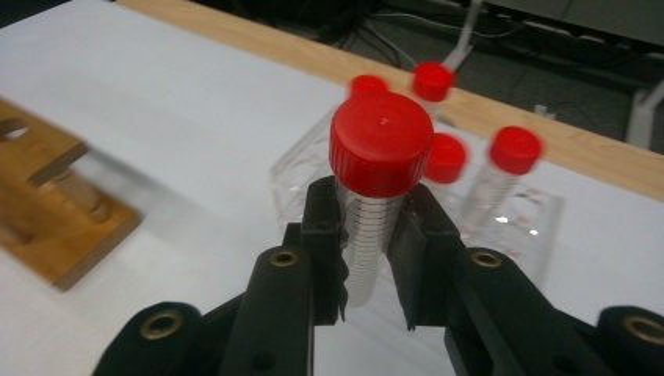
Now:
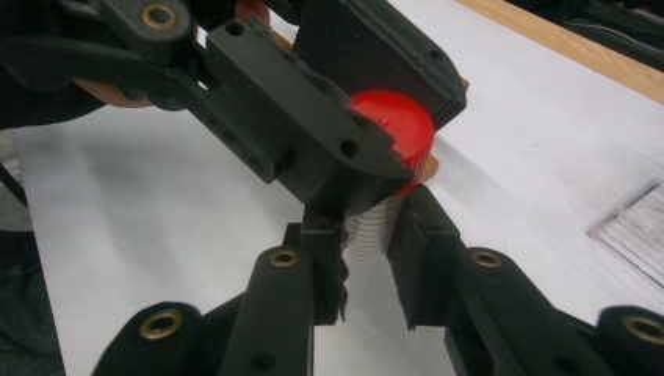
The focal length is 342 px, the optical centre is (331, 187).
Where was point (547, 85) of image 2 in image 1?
[266, 98]
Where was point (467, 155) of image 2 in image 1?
[180, 190]
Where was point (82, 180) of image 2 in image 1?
out of view
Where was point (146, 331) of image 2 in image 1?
on the gripper
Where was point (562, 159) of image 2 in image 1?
[271, 166]
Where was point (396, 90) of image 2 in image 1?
moved
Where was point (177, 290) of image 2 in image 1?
out of view
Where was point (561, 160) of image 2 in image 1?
[269, 168]
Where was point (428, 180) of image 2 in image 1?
[136, 229]
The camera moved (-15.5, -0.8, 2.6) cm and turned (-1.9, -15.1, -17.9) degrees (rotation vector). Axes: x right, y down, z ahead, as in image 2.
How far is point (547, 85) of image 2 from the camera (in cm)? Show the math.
In image 1: (266, 98)
Lens distortion: small
Corrected for the turn = (266, 98) rotated by (1.9, 15.1, 17.9) degrees = (388, 85)
Disparity in x = 388 - 547 = -159 px
Pixels from centre = 388 - 331 = 57 px
Depth = (focal length * move right - pixels from centre * move ahead) / disparity = (342 * (-15.5) - 57 * 2.6) / (-159) = (-5301 - 148.2) / (-159) = -5449.2 / (-159) = 34.3 cm
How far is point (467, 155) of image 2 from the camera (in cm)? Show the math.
In image 1: (180, 190)
Lens distortion: small
Corrected for the turn = (180, 190) rotated by (1.9, 15.1, 17.9) degrees = (284, 149)
Disparity in x = 284 - 467 = -183 px
Pixels from centre = 284 - 331 = -47 px
Depth = (focal length * move right - pixels from centre * move ahead) / disparity = (342 * (-15.5) - (-47) * 2.6) / (-183) = (-5301 - (-122.2)) / (-183) = -5178.8 / (-183) = 28.3 cm
